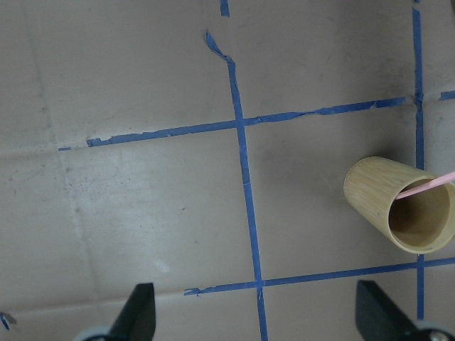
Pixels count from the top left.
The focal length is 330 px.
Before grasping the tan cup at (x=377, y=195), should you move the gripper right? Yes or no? Yes
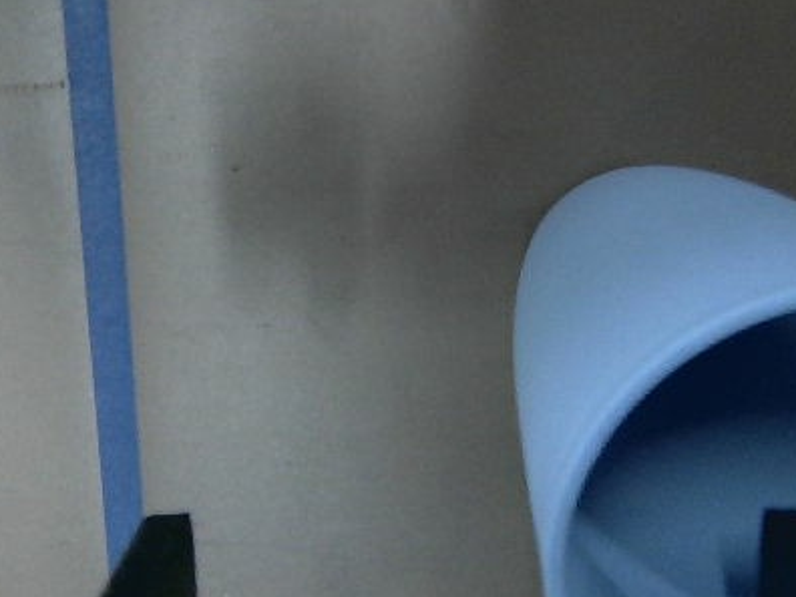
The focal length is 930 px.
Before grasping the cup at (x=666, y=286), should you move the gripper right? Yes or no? Yes
